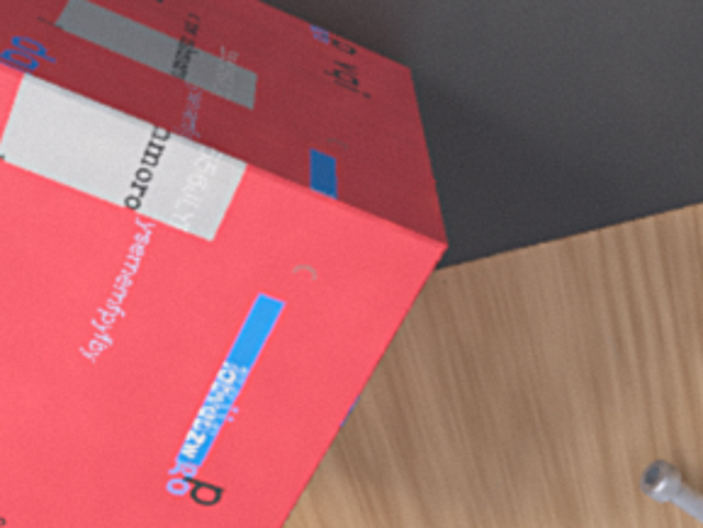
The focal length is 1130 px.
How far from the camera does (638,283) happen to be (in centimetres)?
32.7

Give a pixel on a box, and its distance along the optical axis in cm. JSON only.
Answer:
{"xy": [49, 283], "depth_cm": 21.1}

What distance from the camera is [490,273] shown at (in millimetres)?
324

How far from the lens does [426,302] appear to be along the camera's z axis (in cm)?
32.8

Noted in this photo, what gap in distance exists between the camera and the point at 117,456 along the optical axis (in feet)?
0.760

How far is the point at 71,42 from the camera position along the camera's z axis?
210 mm

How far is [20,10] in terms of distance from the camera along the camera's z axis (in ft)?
0.693

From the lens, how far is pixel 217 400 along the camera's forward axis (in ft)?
0.740
